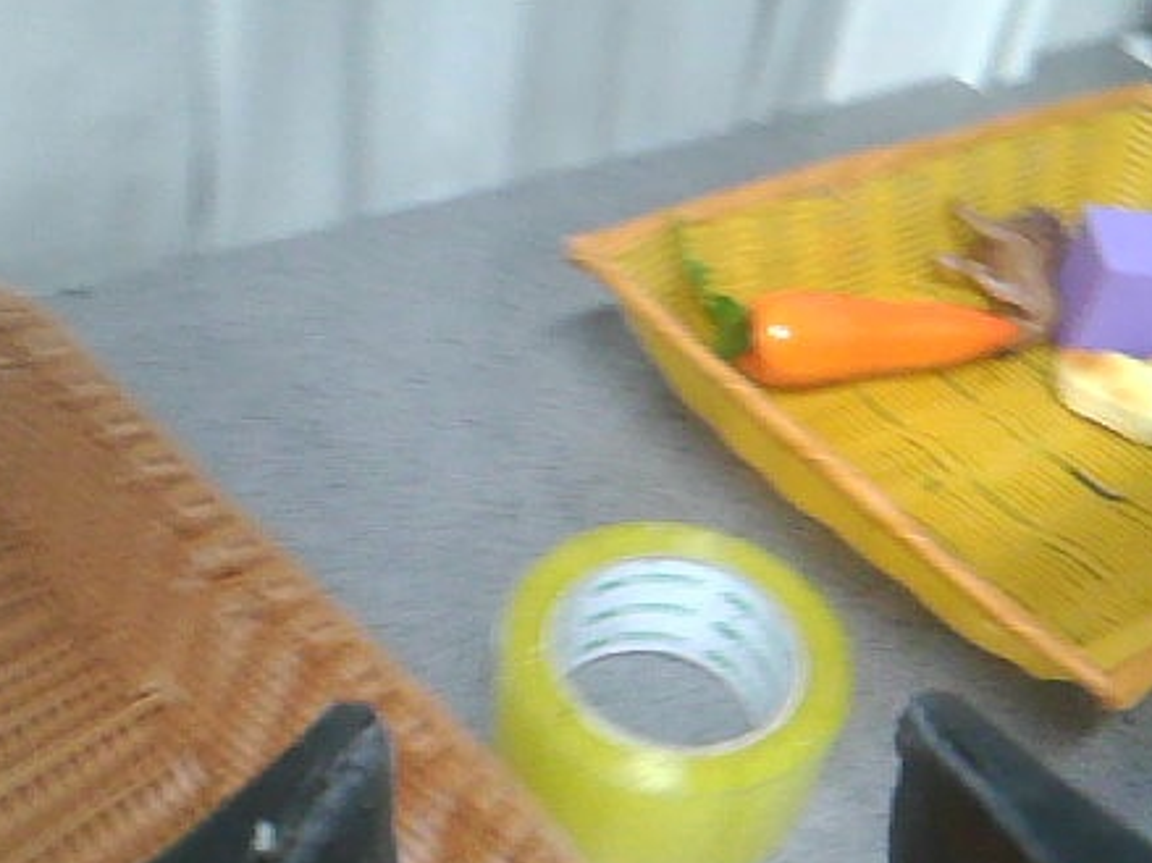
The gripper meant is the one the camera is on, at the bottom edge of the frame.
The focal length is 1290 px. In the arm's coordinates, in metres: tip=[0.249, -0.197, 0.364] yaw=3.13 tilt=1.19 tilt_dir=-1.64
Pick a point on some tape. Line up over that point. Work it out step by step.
Tape: at (673, 691)
Spot straight below the gripper: below the image
Error right in the image ≈ 0.057 m
Error up in the image ≈ 0.222 m
Image right, in the arm's axes = (cos(yaw), sin(yaw)) = (cos(3.13), sin(3.13)) = (-1.000, 0.012)
Image up, in the arm's axes = (-sin(yaw), cos(yaw)) = (-0.012, -1.000)
Move = error right · image right + error up · image up = 0.057 · (-1.000, 0.012) + 0.222 · (-0.012, -1.000) = (-0.060, -0.221) m
Goal = tip + move = (0.249, -0.197) + (-0.060, -0.221) = (0.189, -0.418) m
Distance to move = √((-0.060)² + (-0.221)²) = 0.229 m
Lined up already (within 0.02 m)? 0.229 ≥ 0.02, so no
